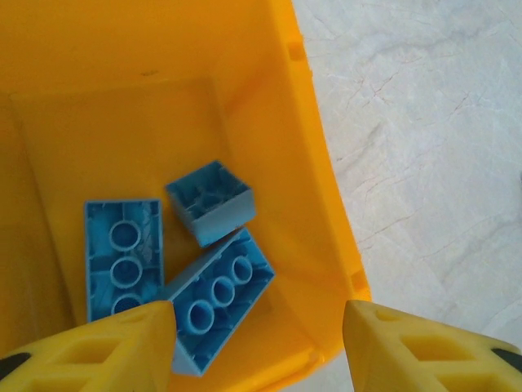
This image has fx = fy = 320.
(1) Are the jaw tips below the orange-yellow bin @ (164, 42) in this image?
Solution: Yes
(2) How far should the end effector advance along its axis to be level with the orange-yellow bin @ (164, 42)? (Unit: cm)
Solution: 8.4 cm
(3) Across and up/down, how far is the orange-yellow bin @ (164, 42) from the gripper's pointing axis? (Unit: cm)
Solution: Left 4.0 cm / up 7.2 cm
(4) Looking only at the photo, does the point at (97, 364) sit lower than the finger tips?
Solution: Yes
